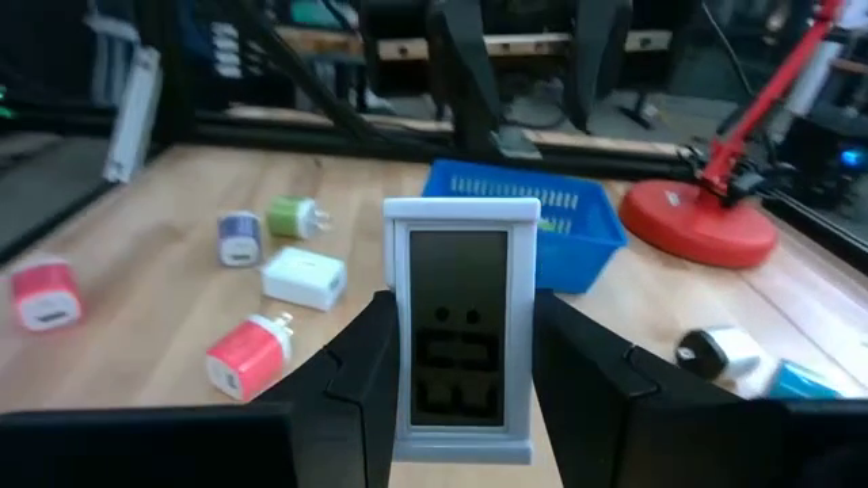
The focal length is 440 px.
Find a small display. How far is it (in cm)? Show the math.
Location: (456, 256)
Edges: (459, 231), (459, 424)
Size in pixels = 424 - 231 = 193 px
True size ≈ 4.8 cm
Distance = focal length * true size / size in pixels = 440 * 4.8 / 193 = 10.9 cm
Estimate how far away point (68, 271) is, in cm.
27.2
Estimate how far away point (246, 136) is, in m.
0.534
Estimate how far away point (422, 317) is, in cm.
10.6
